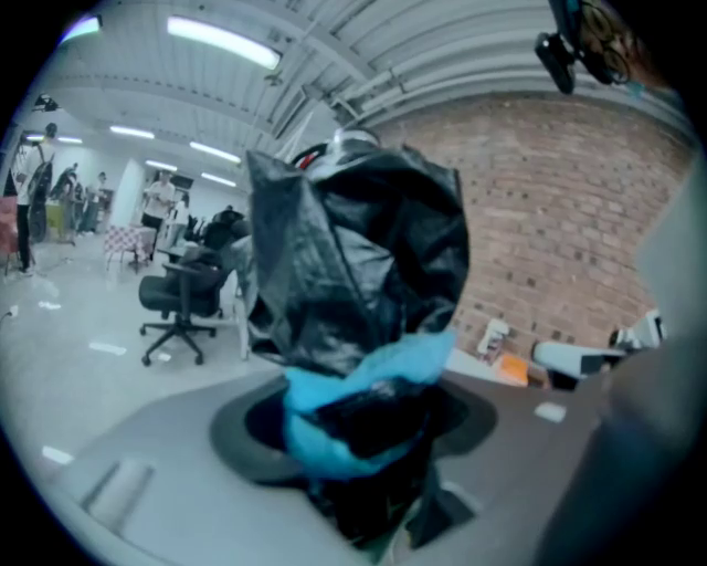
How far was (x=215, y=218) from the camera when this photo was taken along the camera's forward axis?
113.0 centimetres

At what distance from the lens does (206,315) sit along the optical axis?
0.896 meters

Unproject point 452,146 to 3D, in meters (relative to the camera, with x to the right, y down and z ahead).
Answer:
(0.618, -0.869, 0.797)

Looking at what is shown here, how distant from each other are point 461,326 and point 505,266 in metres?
0.340

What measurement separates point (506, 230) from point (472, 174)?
384 mm

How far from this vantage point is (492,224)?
643mm

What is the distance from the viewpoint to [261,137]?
2.181 m

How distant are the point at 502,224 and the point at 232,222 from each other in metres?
1.847

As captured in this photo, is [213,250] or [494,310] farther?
[213,250]

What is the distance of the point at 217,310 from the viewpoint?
1001 mm

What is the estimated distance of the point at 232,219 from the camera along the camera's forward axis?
1193 mm

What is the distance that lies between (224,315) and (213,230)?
3.116 ft

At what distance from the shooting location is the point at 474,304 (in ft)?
2.195

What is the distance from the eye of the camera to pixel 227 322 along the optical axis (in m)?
1.446

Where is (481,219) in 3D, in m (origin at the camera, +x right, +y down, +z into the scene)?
(0.620, -0.312, 0.681)

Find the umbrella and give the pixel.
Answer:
(355, 265)

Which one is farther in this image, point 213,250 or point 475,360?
point 213,250
